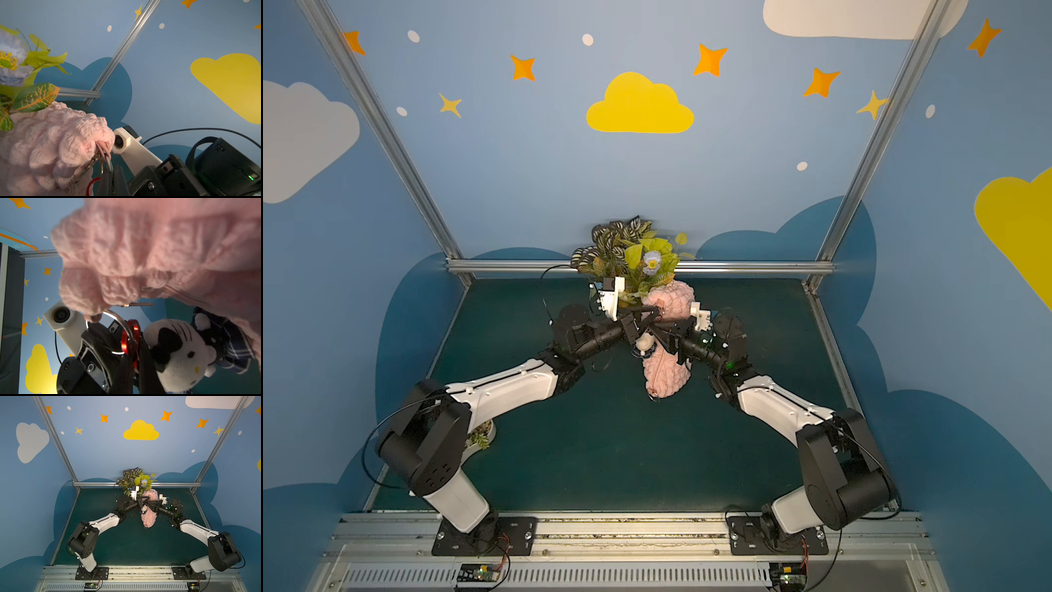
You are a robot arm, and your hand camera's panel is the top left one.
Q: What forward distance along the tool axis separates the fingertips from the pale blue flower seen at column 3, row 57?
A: about 2.6 inches
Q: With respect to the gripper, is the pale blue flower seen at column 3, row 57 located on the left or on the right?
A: left
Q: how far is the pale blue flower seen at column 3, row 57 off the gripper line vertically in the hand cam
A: 3.1 inches up
